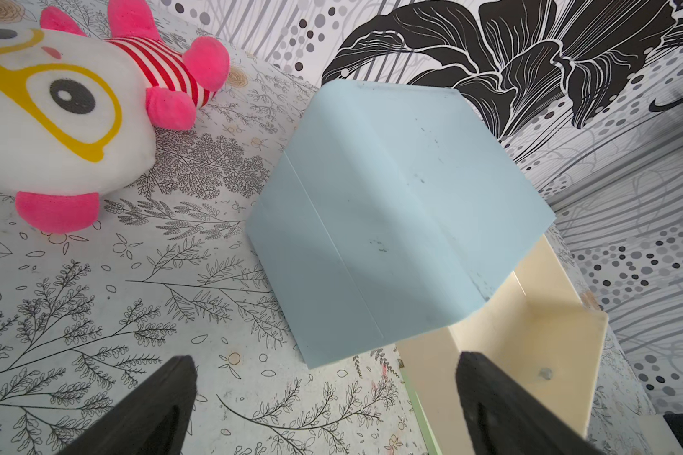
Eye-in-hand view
In the wrist image, what vertical offset does the plush toy near (39, 106) have from the end effector's pointing axis, in inches?
=> Up 2.4 in.
Which side of the fingers is the plush toy near (39, 106) on, and how far over, in inches?
=> Left 6.4 in.
What's the approach-axis offset to the plush toy near (39, 106) from the fingertips, in inches?
=> 4.2 in.
